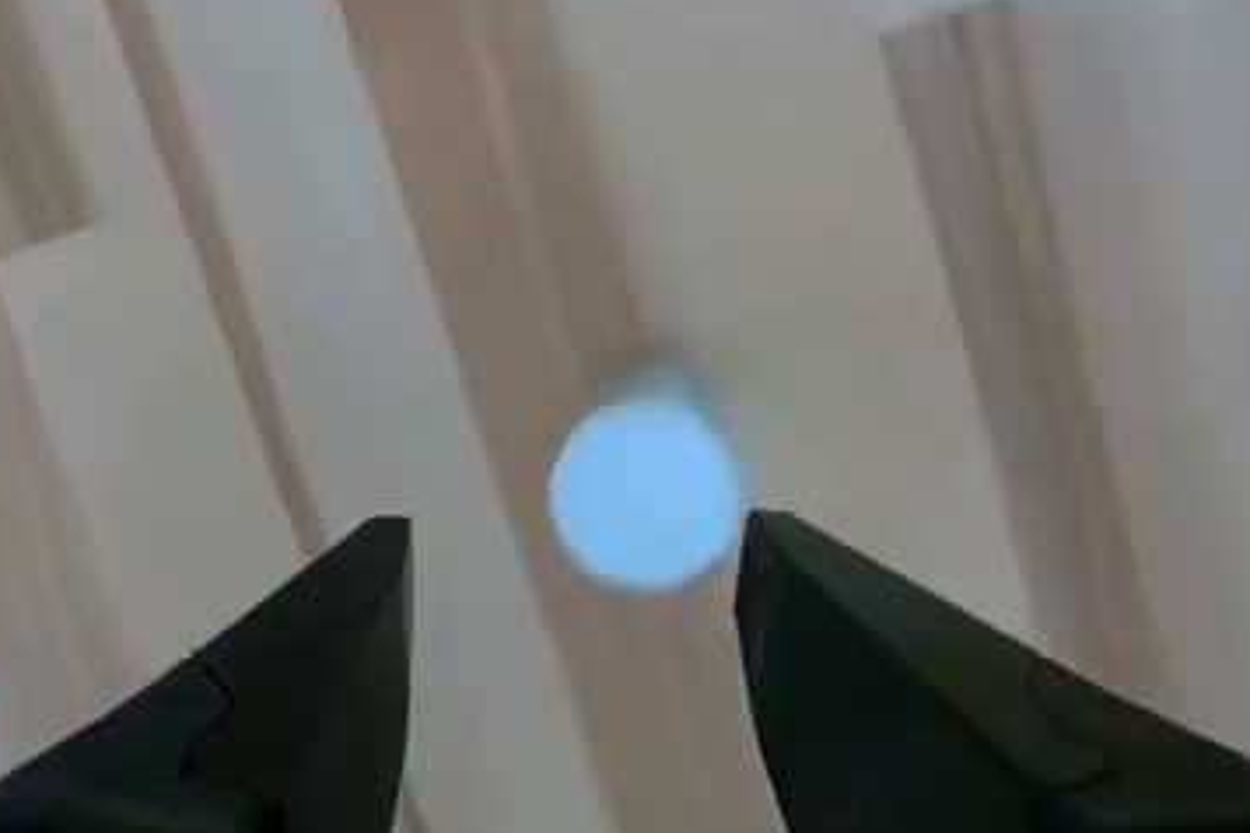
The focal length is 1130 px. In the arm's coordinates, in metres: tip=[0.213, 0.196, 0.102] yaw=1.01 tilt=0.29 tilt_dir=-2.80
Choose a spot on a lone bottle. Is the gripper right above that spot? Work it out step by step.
Lone bottle: at (646, 491)
Going straight down, the gripper lands at: (630, 444)
Gap right in the image ≈ 0.002 m
Gap up in the image ≈ -0.006 m
Image right, in the arm's axes = (cos(yaw), sin(yaw)) = (cos(1.01), sin(1.01)) = (0.532, 0.847)
Image up, in the arm's axes = (-sin(yaw), cos(yaw)) = (-0.847, 0.532)
Move = gap right · image right + gap up · image up = 0.002 · (0.532, 0.847) + (-0.006) · (-0.847, 0.532) = (0.006, -0.001) m
Target = tip + move = (0.213, 0.196) + (0.006, -0.001) = (0.219, 0.195) m
Distance to move = √(0.006² + (-0.001)²) = 0.006 m
Lined up (within 0.02 m)? 0.006 < 0.02, so yes
